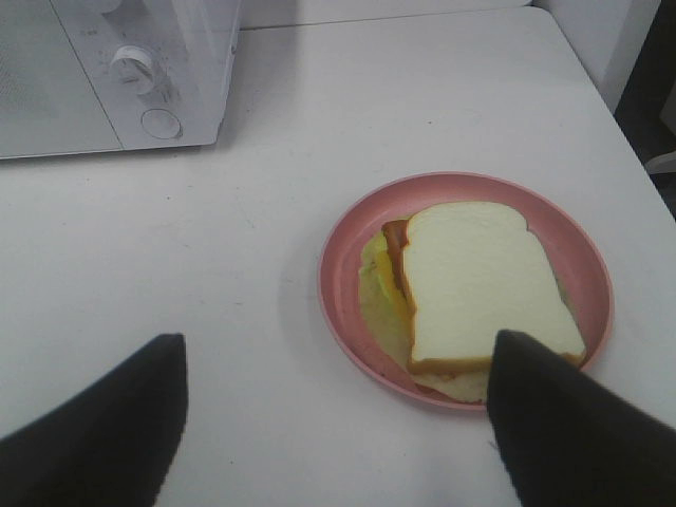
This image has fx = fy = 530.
**Is the spot at column 289, row 315 more remote from the camera than the spot at column 547, row 49?**
No

**Estimate the distance from the camera to the spot at column 377, row 320. [inches] Number only.**
15.0

**What's the range from the camera to the spot at column 361, row 407? [inches] Number only.**
14.2

**Distance of the spot at column 289, row 315 relative to the spot at column 187, row 477? [inches] Number only.**
5.1

**Based on this photo, what's the distance between the spot at column 377, row 320 and the spot at column 361, row 407? [inches] Number only.**
2.4

**From the spot at column 430, row 483, how far is the spot at column 240, row 426? [inches] Number only.**
5.1

